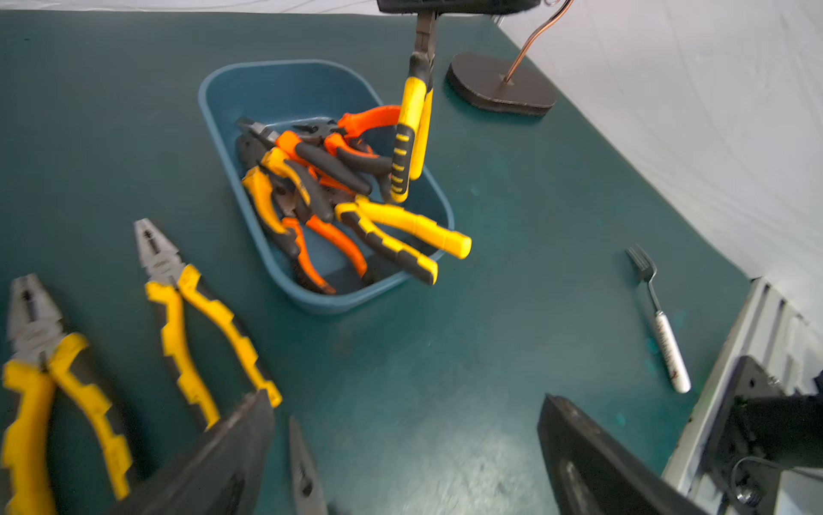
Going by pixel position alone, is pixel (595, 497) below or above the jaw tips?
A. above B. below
B. below
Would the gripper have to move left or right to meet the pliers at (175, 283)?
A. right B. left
B. left
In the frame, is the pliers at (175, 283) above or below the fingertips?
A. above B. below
A. above
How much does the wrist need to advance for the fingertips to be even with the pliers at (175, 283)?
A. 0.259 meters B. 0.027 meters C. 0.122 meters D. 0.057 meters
C. 0.122 meters
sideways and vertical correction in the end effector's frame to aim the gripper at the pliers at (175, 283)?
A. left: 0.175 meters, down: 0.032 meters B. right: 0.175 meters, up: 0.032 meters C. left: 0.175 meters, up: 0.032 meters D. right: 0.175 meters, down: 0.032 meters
A. left: 0.175 meters, down: 0.032 meters
